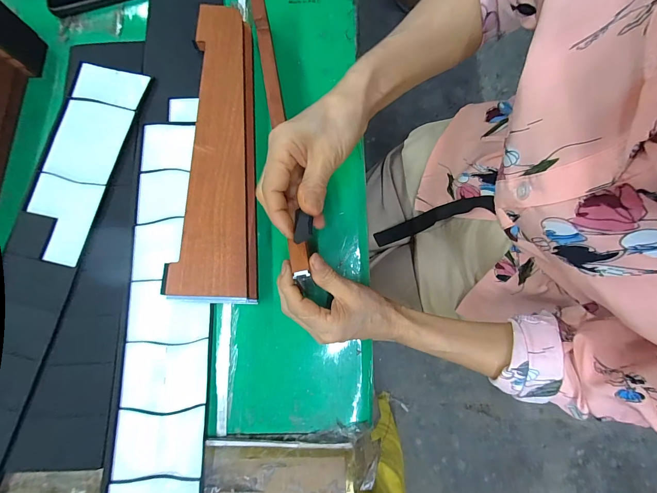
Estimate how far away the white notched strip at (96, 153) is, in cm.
37.0
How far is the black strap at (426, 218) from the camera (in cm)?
43.6
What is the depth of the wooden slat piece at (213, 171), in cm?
35.8
